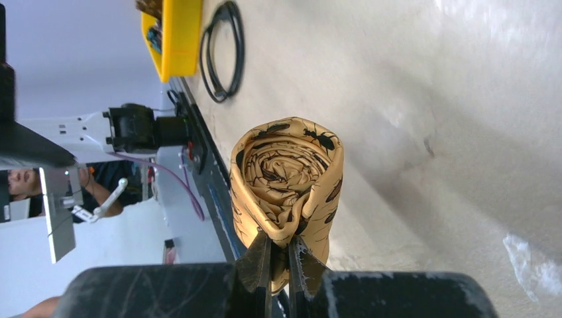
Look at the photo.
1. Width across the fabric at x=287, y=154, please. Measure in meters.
roughly 0.053 meters
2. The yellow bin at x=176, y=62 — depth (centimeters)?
roughly 51.8 centimeters
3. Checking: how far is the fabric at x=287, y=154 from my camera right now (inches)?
roughly 6.2 inches
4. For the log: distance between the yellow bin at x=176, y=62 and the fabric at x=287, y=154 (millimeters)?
roughly 449 millimeters
